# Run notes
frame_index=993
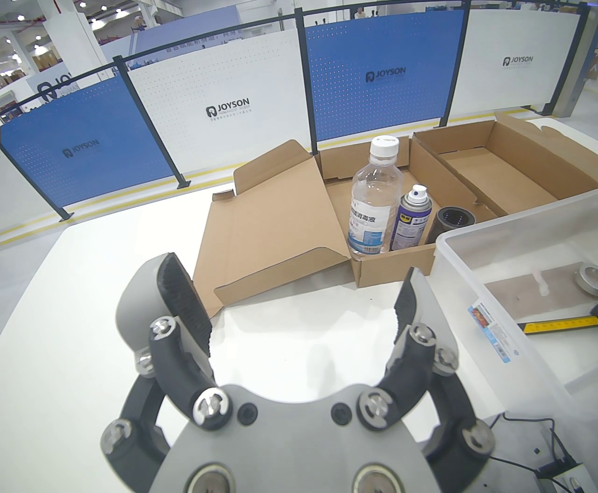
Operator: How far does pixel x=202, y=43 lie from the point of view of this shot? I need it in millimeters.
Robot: 1711
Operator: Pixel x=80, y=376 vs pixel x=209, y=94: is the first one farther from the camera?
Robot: No.
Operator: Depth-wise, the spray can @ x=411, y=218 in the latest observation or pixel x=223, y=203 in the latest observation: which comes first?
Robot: spray can @ x=411, y=218 in the latest observation
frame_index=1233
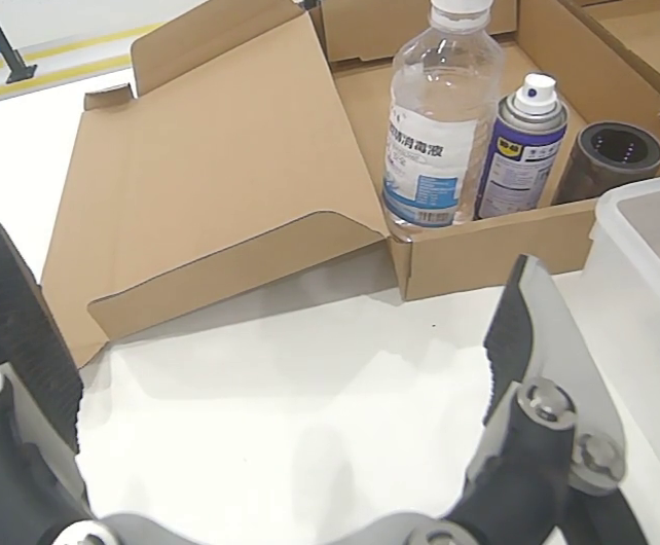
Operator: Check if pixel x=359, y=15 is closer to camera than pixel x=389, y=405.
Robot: No.
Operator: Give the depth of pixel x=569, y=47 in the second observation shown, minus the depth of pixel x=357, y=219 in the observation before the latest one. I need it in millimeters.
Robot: 136
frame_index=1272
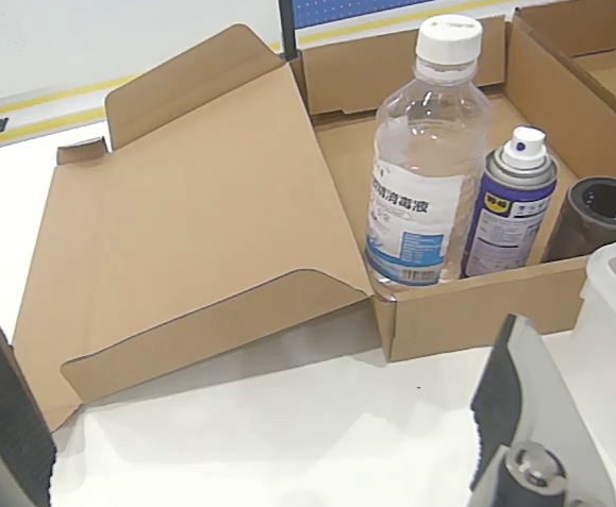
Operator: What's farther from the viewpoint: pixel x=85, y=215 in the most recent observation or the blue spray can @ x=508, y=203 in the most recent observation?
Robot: pixel x=85, y=215 in the most recent observation
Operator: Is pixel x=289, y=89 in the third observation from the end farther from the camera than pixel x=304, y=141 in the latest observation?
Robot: Yes.
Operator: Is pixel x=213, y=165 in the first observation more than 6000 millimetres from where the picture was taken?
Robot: No.
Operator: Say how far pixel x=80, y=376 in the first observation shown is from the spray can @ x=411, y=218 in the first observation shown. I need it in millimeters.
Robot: 533
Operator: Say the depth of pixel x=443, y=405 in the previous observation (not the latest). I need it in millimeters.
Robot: 307
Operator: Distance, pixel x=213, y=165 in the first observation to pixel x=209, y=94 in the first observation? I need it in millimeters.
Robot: 665
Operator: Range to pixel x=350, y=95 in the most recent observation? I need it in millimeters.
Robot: 533
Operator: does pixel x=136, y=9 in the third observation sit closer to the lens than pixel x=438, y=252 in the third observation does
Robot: No.
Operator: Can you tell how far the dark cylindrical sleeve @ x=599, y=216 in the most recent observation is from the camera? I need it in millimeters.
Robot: 324
